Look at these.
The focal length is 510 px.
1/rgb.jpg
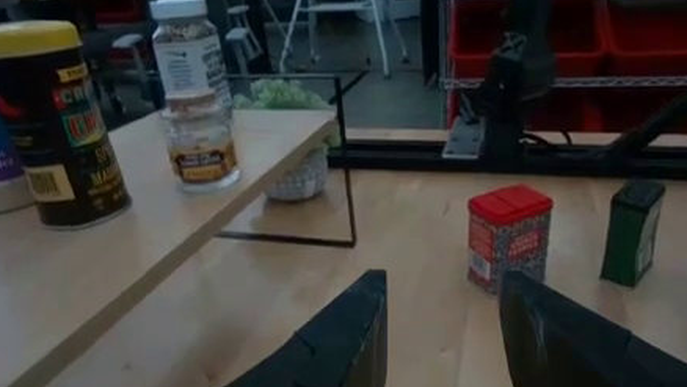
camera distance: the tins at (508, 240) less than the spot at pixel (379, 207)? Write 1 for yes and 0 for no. 1
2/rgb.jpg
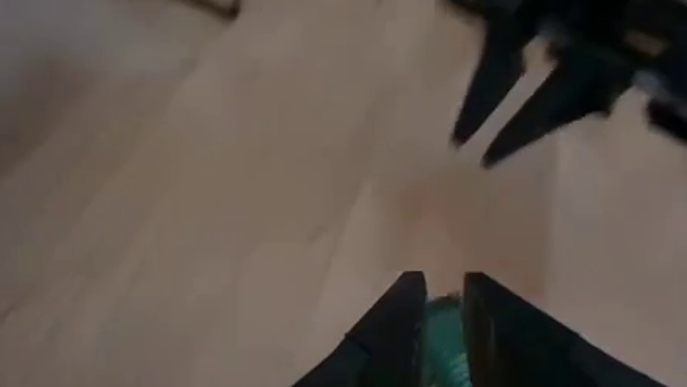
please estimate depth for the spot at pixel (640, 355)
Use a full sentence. Along the camera's viewing axis, the spot at pixel (640, 355) is 28.6 centimetres out.
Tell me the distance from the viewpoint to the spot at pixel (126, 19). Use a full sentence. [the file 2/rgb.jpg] From the lens, the spot at pixel (126, 19) is about 35.9 centimetres away.
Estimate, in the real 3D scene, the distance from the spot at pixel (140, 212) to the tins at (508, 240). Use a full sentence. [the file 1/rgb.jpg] The tins at (508, 240) lie at a distance from the spot at pixel (140, 212) of about 27.6 centimetres.
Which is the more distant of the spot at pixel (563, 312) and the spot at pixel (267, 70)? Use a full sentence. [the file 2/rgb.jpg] Checking the spot at pixel (563, 312) against the spot at pixel (267, 70), the farther from the camera turns out to be the spot at pixel (267, 70).
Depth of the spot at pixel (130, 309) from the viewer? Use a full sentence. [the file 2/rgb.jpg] The distance from the camera to the spot at pixel (130, 309) is 25.3 centimetres.
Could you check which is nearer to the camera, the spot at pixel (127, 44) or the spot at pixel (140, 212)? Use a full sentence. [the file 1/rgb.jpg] Between the spot at pixel (127, 44) and the spot at pixel (140, 212), the lens is nearest to the spot at pixel (140, 212).
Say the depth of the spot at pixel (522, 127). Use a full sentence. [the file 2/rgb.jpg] Along the camera's viewing axis, the spot at pixel (522, 127) is 26.0 centimetres out.
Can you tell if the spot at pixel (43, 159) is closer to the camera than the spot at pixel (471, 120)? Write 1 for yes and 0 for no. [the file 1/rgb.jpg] 1
